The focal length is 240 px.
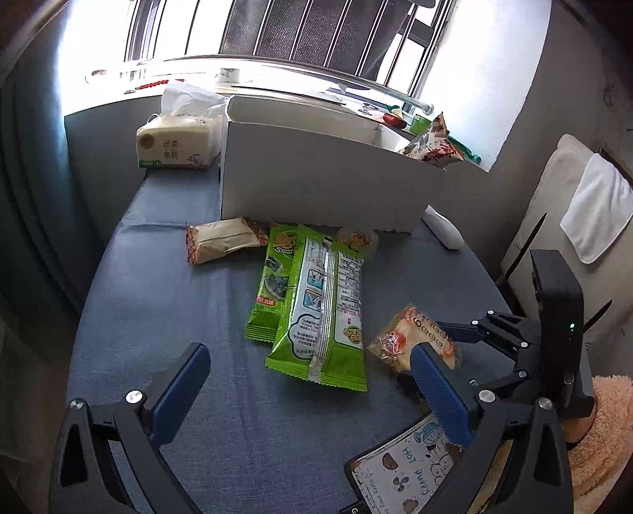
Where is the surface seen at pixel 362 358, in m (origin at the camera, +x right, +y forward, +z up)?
(0.038, 0.173, -0.064)

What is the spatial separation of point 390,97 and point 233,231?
104.4cm

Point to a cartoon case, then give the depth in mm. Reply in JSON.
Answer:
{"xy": [404, 471], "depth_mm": 123}

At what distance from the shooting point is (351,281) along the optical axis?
0.21 metres

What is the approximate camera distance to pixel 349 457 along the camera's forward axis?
0.443 ft

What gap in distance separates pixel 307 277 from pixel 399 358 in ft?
0.32

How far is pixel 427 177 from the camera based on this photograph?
278mm

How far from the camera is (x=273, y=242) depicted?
0.778 ft

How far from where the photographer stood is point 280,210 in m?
0.28

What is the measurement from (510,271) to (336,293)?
906 millimetres

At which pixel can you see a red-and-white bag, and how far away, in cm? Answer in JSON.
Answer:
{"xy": [431, 146], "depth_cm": 24.4}

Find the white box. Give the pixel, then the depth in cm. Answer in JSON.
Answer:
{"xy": [317, 174], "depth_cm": 24.9}

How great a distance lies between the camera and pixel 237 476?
0.357 ft

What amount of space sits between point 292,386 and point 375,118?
0.54m

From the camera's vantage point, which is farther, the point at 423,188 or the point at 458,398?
the point at 423,188

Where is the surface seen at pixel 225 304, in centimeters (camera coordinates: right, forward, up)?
(-7.3, 19.5, -2.6)

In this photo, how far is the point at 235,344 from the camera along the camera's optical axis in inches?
6.88

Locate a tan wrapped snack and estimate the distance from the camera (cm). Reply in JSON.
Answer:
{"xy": [222, 239], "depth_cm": 22.1}

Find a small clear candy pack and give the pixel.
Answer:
(356,241)

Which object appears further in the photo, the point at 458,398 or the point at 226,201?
the point at 226,201

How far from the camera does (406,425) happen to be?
0.520ft

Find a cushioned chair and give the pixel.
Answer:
(542, 240)

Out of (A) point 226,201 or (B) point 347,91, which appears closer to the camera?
(A) point 226,201
